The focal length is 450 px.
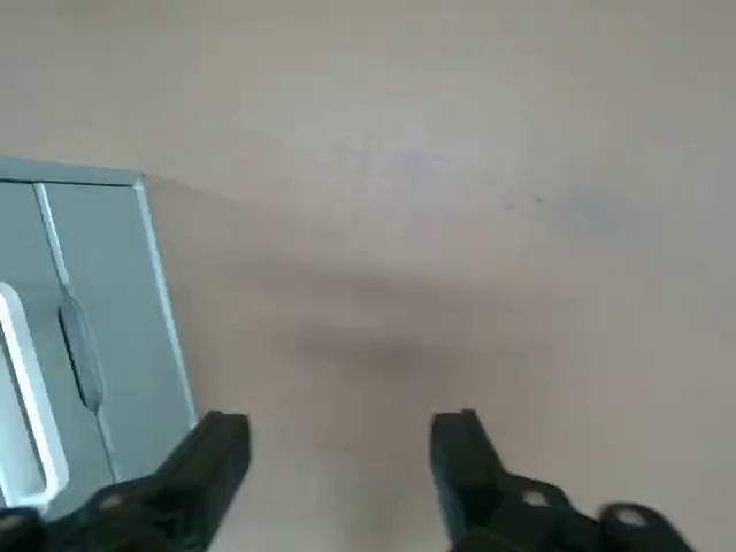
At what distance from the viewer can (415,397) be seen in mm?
576

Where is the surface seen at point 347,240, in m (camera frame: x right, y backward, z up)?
(-0.029, -0.545, 0.049)

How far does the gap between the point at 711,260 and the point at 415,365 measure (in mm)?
380

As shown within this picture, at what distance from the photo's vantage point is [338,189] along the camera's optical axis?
535 mm

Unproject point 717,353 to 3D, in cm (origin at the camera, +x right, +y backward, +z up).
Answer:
(43.3, -55.3, -9.2)

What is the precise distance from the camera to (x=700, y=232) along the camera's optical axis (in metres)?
0.53

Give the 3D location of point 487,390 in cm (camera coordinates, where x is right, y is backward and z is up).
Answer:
(14.9, -57.2, -14.1)

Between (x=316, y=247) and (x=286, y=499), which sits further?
(x=286, y=499)

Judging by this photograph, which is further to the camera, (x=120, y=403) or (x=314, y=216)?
(x=314, y=216)

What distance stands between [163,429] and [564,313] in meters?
0.50

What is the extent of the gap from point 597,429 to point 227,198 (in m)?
0.56

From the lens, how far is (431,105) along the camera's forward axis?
51.5cm

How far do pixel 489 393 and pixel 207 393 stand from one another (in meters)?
0.37

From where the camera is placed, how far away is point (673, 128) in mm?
509

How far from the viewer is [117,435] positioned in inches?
17.09

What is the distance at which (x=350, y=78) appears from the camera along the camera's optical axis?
0.51 meters

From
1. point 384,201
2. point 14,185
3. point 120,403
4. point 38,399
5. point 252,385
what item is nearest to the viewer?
point 38,399

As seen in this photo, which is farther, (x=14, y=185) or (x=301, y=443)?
(x=301, y=443)

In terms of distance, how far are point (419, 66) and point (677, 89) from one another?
0.969 ft

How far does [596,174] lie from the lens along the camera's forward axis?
521mm

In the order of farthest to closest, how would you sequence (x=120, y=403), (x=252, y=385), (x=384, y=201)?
(x=252, y=385), (x=384, y=201), (x=120, y=403)

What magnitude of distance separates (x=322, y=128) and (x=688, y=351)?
530mm

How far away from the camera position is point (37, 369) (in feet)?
1.04
